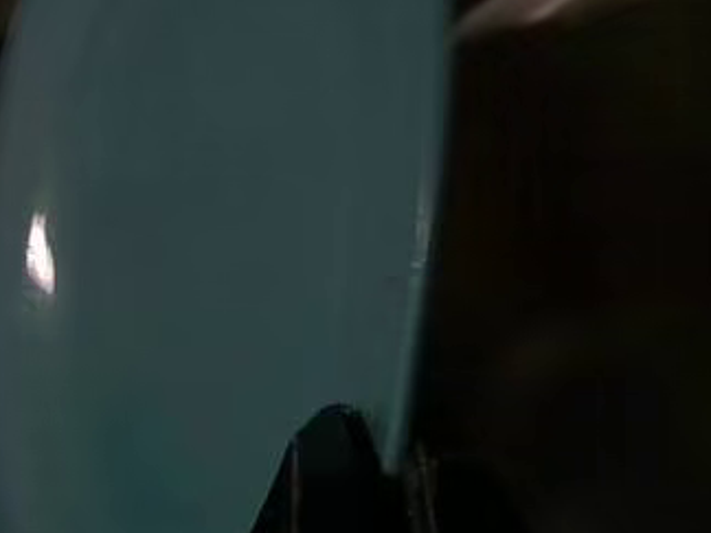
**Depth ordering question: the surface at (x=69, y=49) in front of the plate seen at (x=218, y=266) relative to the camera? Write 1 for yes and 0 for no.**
0

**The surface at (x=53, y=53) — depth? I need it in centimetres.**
21.6 centimetres.

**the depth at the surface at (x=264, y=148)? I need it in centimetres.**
15.2 centimetres.

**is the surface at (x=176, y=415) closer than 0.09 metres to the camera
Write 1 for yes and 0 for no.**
0

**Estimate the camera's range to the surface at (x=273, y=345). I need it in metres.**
0.142 metres.

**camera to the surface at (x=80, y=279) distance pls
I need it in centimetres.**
20.7 centimetres.

